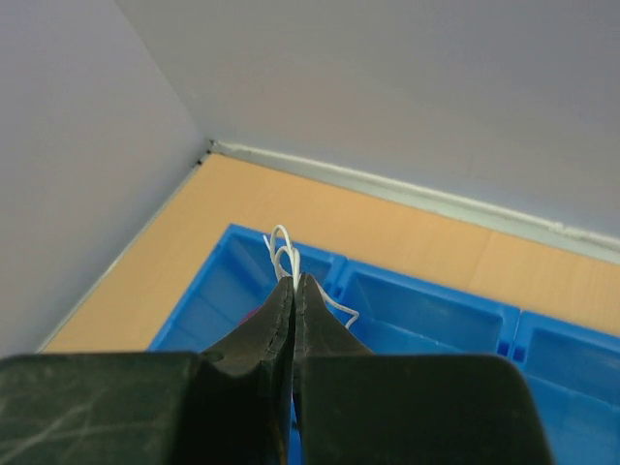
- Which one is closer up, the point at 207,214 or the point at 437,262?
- the point at 437,262
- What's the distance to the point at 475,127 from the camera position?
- roughly 40.1 cm
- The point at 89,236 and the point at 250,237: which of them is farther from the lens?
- the point at 89,236
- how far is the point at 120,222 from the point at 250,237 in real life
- roughly 36.5 cm
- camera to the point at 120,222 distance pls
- roughly 66.1 cm
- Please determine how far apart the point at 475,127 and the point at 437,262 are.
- roughly 15.9 cm
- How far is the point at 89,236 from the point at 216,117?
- roughly 29.6 cm
